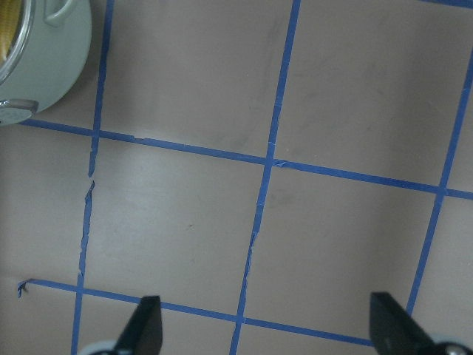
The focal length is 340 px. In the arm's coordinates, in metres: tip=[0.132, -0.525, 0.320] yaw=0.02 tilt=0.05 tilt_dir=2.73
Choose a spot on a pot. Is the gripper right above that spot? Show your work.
Pot: at (45, 33)
Going straight down, the gripper lands at: (260, 200)
Error right in the image ≈ -0.213 m
Error up in the image ≈ 0.194 m
Image right, in the arm's axes = (cos(yaw), sin(yaw)) = (cos(0.02), sin(0.02)) = (1.000, 0.020)
Image up, in the arm's axes = (-sin(yaw), cos(yaw)) = (-0.020, 1.000)
Move = error right · image right + error up · image up = -0.213 · (1.000, 0.020) + 0.194 · (-0.020, 1.000) = (-0.217, 0.190) m
Goal = tip + move = (0.132, -0.525) + (-0.217, 0.190) = (-0.085, -0.335) m
Distance to move = √((-0.217)² + 0.190²) = 0.288 m
Lined up (within 0.02 m)? 0.288 ≥ 0.02, so no
